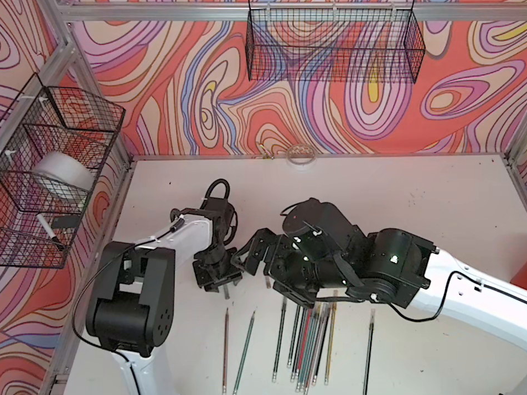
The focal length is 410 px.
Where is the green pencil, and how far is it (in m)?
(236, 383), 0.822 m
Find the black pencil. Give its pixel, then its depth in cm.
(366, 383), 82.2 cm
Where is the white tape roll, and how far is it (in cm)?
(65, 167), 75.2 cm
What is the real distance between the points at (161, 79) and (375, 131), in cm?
61.4
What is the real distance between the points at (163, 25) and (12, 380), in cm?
81.2
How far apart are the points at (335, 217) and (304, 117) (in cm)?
74.4
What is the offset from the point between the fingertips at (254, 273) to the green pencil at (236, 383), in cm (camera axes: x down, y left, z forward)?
25.6, 5.7, 16.9
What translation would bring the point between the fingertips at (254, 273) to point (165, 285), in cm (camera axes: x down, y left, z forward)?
-0.9, 9.9, -13.1
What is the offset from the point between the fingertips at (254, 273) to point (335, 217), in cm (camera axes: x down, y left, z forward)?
-10.0, -11.6, -18.1
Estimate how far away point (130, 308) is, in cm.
51.3
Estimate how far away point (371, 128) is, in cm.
119.5
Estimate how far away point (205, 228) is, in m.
0.699
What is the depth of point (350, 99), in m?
1.126
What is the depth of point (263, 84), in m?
1.083
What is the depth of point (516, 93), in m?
1.106
